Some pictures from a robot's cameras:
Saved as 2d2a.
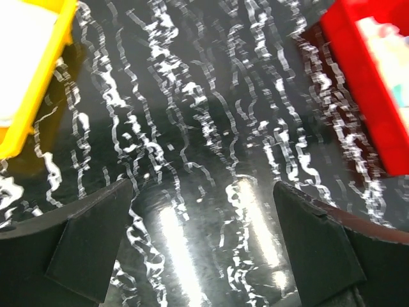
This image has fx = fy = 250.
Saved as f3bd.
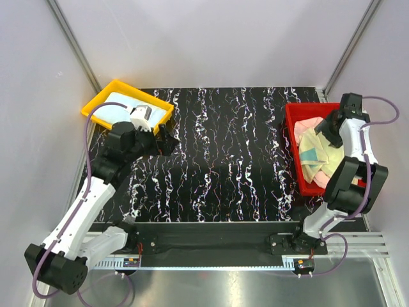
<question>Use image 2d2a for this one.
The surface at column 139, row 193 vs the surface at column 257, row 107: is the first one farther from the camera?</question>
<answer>No.</answer>
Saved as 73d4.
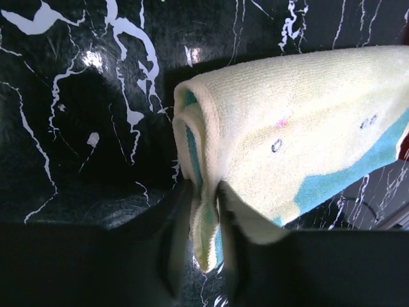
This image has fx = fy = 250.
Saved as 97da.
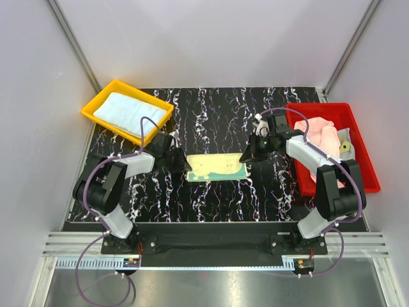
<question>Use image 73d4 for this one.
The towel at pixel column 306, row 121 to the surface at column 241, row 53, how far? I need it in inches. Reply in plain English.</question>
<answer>Around 2.5in, point to point.</answer>
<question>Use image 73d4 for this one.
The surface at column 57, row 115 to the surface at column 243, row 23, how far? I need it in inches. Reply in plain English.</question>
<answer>I'd say 4.0in.</answer>
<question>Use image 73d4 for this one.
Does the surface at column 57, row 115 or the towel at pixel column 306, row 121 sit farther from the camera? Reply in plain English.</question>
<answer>It's the towel at pixel column 306, row 121.</answer>
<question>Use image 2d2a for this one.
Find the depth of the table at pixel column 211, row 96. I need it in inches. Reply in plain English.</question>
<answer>It's roughly 17.5in from the lens.</answer>
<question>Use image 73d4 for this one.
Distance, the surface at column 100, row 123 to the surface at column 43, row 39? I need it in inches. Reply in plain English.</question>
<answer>About 1.5in, straight-line.</answer>
